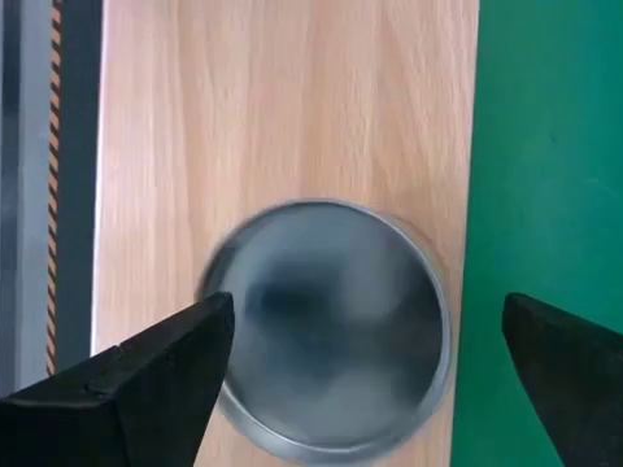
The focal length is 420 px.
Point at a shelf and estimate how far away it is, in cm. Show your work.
Location: (290, 105)
Endpoints: (99, 175), (466, 175)
Size in pixels = 466 - 99 = 367 px
Actual size ~ 18.9 cm
Distance from the camera = focal length * actual size / size in pixels = 420 * 18.9 / 367 = 21.6 cm
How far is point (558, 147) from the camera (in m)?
0.215
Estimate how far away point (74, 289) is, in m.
1.247
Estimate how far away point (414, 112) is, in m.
0.191
